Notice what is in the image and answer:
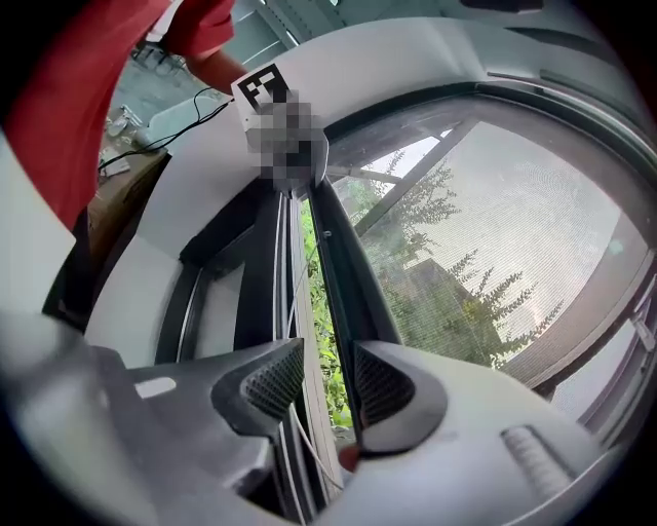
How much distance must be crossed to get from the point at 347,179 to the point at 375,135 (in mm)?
162

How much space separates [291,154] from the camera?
206 mm

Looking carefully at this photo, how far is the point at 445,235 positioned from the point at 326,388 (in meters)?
0.522

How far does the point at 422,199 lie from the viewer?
450 millimetres

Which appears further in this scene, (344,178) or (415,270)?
(344,178)

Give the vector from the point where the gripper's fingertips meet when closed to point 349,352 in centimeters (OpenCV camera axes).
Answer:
(2.4, 1.0, -0.7)

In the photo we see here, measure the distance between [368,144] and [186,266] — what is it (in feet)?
3.053

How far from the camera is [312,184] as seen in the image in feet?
0.707

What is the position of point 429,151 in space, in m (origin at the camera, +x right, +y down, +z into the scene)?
(0.358, -0.379, 0.414)

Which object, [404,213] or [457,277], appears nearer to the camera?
[457,277]

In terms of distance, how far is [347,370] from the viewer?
3.73 inches

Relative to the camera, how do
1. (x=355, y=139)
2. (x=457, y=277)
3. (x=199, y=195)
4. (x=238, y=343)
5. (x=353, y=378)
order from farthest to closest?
1. (x=199, y=195)
2. (x=355, y=139)
3. (x=457, y=277)
4. (x=238, y=343)
5. (x=353, y=378)

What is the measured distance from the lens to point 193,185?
1.320 feet

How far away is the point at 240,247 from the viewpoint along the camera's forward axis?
0.635 m

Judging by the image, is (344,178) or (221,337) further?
(221,337)

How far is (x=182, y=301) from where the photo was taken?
545 mm

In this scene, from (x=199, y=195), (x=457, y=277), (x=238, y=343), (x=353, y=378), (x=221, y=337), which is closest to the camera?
(x=353, y=378)

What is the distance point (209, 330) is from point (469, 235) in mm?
1014

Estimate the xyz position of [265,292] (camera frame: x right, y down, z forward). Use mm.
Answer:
(-63, 32, 158)

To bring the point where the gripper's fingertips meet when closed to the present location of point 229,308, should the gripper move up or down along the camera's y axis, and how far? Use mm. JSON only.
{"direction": "down", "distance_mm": 188}

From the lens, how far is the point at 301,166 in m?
0.213

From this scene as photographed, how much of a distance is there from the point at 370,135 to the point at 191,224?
2.324 ft

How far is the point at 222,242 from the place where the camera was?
0.604 m

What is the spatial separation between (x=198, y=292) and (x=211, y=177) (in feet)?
1.758

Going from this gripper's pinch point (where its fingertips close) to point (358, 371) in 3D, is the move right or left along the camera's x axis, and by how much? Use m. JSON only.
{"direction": "right", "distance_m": 0.028}

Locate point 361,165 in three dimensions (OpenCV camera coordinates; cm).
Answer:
(11.9, -31.3, 45.8)

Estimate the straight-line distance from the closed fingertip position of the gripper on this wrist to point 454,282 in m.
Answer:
0.393
